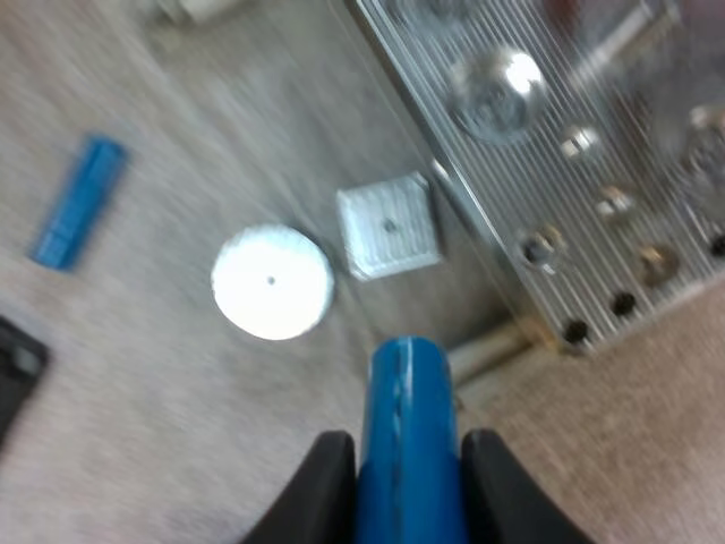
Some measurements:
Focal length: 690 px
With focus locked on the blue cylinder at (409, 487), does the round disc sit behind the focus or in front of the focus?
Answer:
behind the focus
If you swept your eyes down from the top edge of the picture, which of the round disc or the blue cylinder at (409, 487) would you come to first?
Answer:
the round disc
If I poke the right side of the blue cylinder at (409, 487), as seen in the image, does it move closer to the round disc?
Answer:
yes
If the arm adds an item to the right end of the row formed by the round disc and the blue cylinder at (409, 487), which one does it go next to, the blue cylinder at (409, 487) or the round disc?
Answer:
the blue cylinder
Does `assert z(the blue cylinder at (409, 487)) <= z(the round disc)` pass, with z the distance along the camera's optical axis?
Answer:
yes
